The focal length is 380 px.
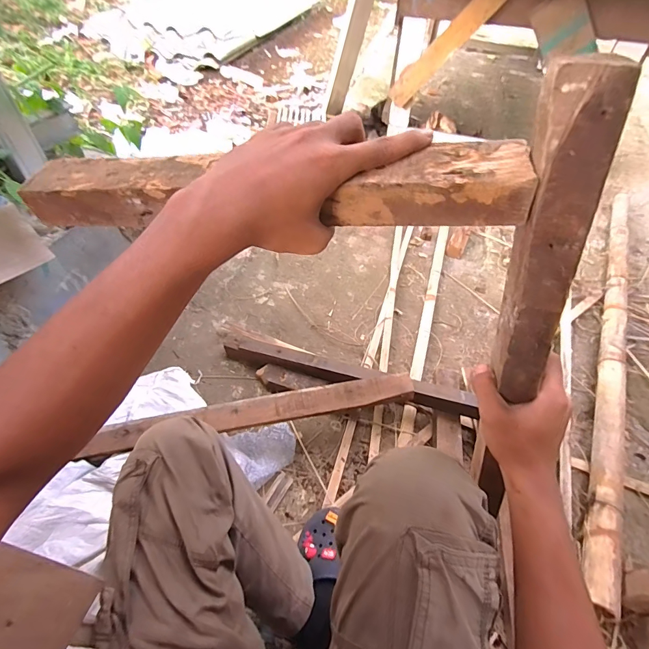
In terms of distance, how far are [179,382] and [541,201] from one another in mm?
954

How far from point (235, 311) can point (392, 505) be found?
0.980 m

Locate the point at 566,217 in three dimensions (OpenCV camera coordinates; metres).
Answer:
(0.161, -0.071, 0.251)

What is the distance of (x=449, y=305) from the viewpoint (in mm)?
1240

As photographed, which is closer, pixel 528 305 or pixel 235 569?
pixel 528 305

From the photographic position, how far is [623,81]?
203 mm

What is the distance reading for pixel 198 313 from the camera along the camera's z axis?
3.934ft

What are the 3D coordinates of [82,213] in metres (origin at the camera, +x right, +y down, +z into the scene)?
(-0.213, -0.098, 0.333)

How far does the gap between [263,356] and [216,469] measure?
52.0cm

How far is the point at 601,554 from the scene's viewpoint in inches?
28.50

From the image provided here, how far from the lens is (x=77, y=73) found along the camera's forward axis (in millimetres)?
2036

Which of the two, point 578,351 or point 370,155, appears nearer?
point 370,155

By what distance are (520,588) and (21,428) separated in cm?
41.4

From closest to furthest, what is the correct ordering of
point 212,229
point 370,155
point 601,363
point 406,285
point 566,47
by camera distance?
point 212,229 → point 370,155 → point 601,363 → point 406,285 → point 566,47

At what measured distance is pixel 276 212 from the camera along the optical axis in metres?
0.247

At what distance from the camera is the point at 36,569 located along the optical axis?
1.225 feet

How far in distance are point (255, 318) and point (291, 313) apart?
11.5cm

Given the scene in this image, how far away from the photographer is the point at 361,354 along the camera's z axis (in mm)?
1114

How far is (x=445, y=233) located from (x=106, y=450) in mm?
1299

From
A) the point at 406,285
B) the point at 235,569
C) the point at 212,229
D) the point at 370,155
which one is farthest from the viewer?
the point at 406,285

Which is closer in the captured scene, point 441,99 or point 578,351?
point 578,351

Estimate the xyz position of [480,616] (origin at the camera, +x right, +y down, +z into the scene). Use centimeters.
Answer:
(12.7, 23.8, 30.7)

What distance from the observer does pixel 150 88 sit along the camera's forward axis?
2.162 metres
